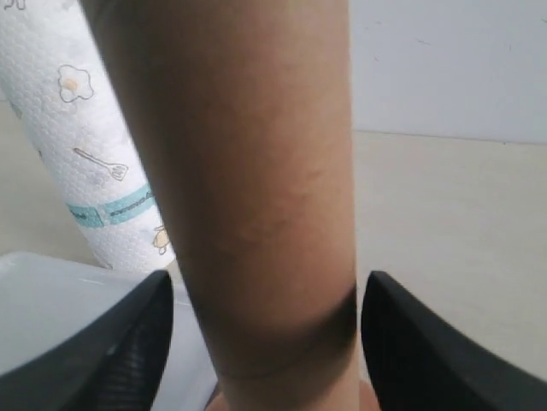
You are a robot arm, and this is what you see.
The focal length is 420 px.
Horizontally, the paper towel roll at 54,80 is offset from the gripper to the left.
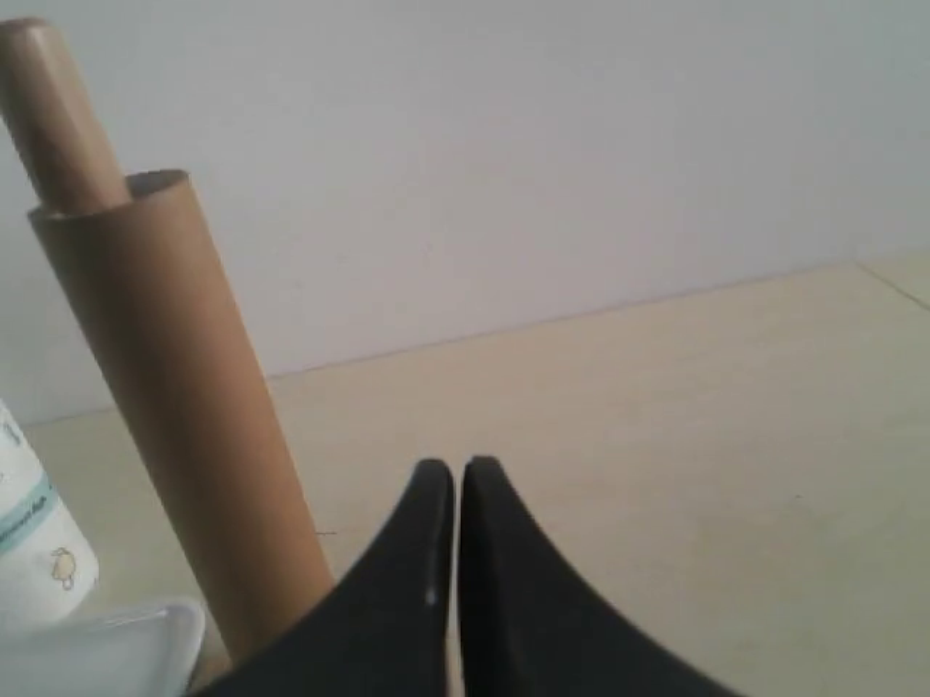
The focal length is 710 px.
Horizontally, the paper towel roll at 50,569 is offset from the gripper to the left.
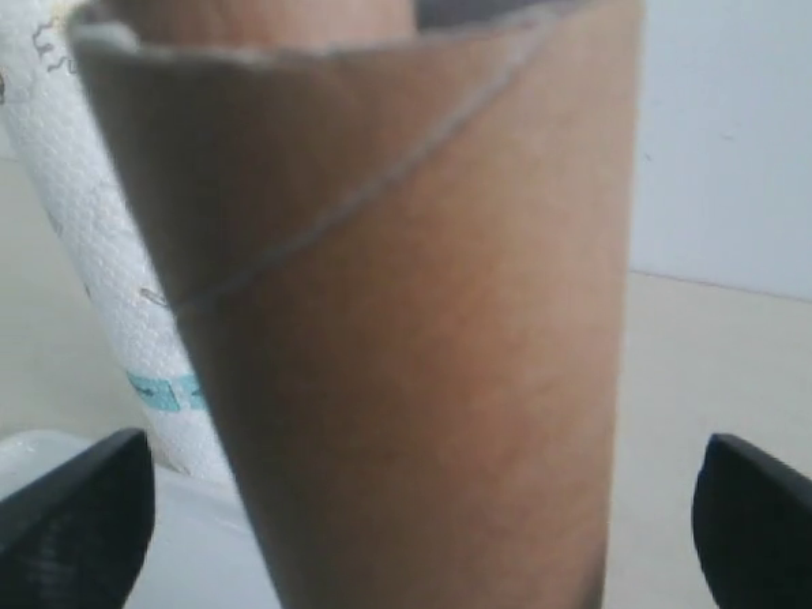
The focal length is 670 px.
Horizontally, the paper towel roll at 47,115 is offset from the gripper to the left.
